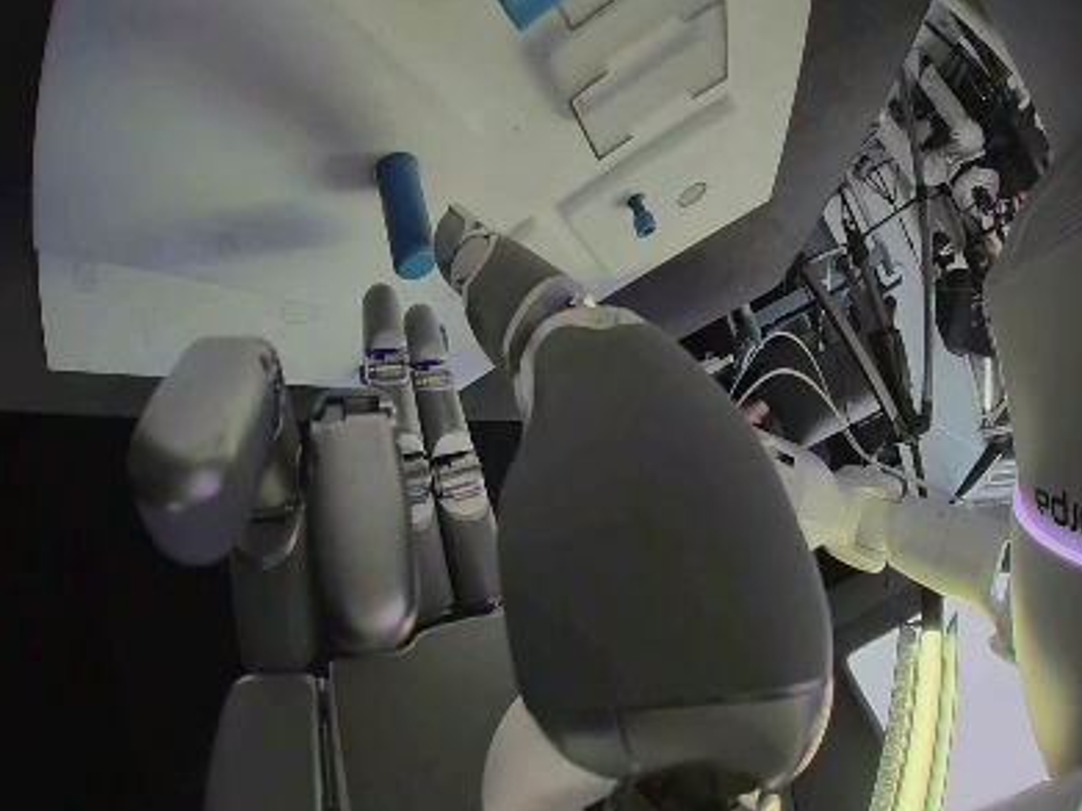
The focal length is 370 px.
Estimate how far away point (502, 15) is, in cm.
10.2
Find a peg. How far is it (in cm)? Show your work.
Pixel: (405, 211)
Opposite edges: (393, 152), (418, 277)
Apparent span = √((418 − 393)² + (277 − 152)²) = 127 px
Real span ≈ 4.5 cm
Depth = focal length × real span ÷ apparent span = 370 × 4.5 ÷ 127 = 13.1 cm
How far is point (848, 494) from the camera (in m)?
0.338
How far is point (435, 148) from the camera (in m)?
0.143
